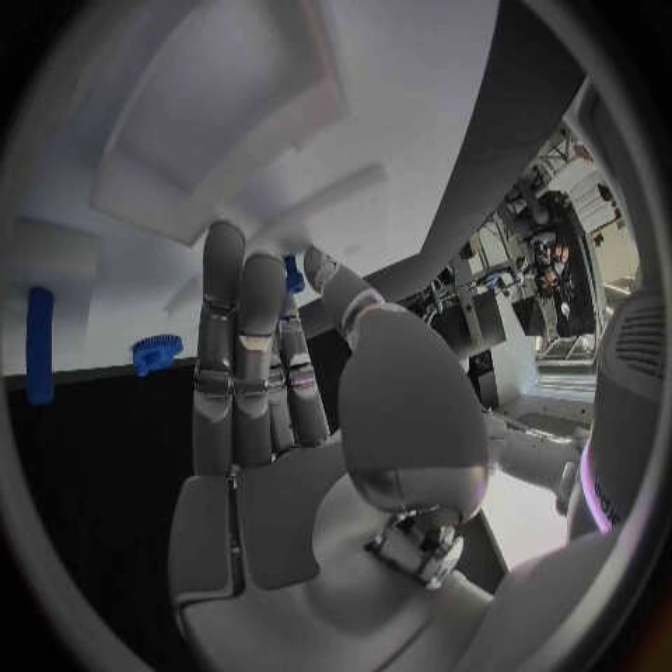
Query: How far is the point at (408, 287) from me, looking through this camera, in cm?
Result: Estimated at 47.6 cm.
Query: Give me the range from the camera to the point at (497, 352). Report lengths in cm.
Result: About 254.5 cm from the camera.
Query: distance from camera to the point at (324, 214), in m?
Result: Somewhere near 0.101 m.
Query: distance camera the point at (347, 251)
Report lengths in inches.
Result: The depth is 6.2 in.
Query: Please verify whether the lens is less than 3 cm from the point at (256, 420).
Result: no
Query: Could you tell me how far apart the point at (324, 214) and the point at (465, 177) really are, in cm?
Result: Looks like 11.7 cm.
